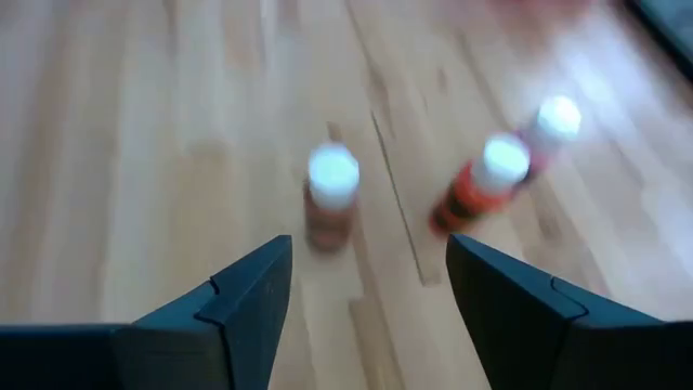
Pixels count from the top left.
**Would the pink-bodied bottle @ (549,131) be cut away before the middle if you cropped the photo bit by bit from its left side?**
no

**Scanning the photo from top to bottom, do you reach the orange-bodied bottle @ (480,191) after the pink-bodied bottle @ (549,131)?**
yes

